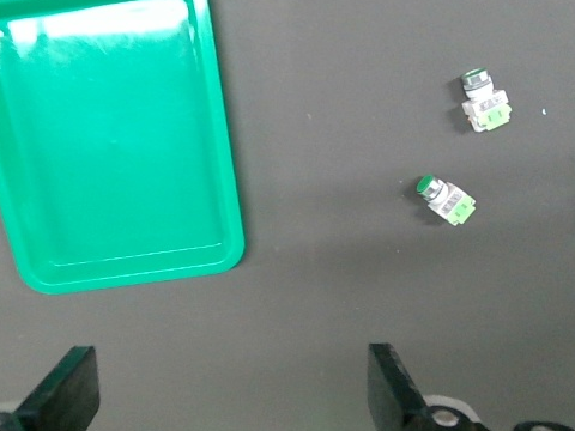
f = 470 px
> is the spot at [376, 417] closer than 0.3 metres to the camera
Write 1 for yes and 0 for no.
1
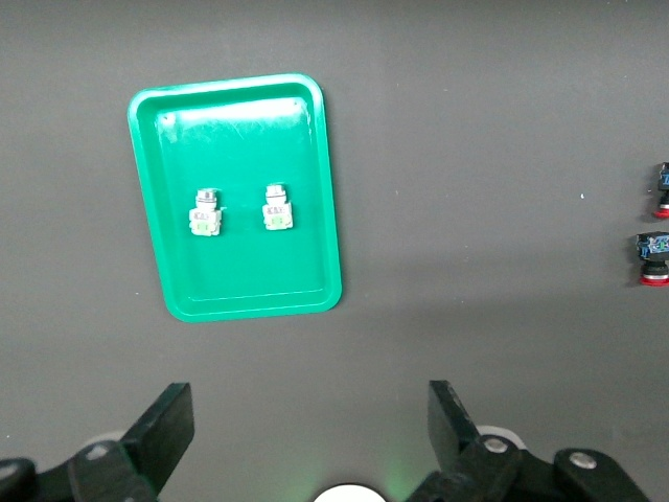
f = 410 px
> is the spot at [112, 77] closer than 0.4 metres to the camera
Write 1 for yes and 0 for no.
0
